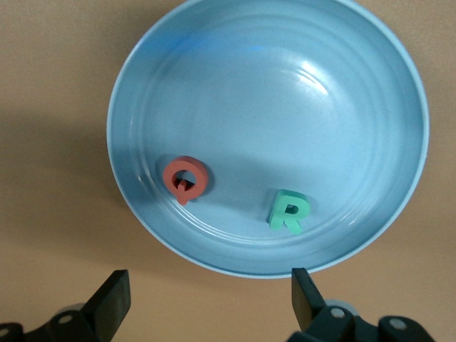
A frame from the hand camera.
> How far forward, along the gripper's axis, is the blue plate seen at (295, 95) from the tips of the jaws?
The blue plate is 23 mm ahead.
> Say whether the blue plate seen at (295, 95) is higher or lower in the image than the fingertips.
The blue plate seen at (295, 95) is higher in the image.
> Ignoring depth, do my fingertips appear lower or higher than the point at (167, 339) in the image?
In the image, the fingertips appear higher than the point at (167, 339).
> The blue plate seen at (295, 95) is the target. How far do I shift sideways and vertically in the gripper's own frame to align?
It's 53 mm to the right and 106 mm up.
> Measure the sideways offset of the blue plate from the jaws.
53 mm to the right or so.
